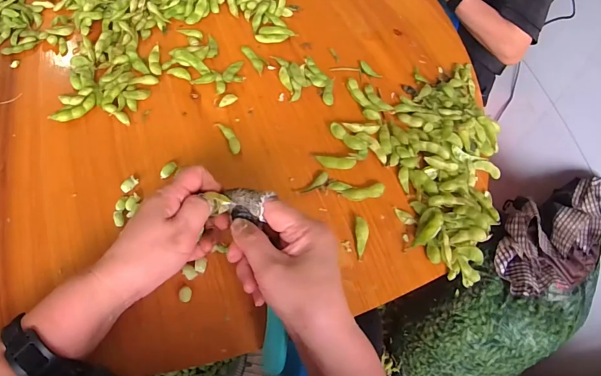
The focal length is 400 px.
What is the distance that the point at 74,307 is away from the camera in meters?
0.245

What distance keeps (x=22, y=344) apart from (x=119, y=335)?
90 millimetres

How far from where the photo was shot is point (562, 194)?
86.2 centimetres

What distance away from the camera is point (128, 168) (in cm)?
37.5

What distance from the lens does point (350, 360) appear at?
0.914 ft

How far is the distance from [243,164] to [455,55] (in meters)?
0.415

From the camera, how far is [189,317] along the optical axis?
33.2 cm

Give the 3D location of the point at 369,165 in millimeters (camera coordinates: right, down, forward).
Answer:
(78, -23, 448)

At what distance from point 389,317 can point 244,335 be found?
3.065ft

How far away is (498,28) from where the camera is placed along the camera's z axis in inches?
25.92

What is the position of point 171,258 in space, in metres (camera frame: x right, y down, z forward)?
(-0.092, 0.054, 0.278)

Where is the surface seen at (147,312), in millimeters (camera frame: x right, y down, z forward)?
(-127, 114, 321)

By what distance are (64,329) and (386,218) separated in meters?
0.326

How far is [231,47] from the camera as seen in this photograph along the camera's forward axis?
47.8 centimetres

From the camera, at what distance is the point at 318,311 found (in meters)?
0.276

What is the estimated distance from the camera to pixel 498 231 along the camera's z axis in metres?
0.837

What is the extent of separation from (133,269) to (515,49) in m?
0.768
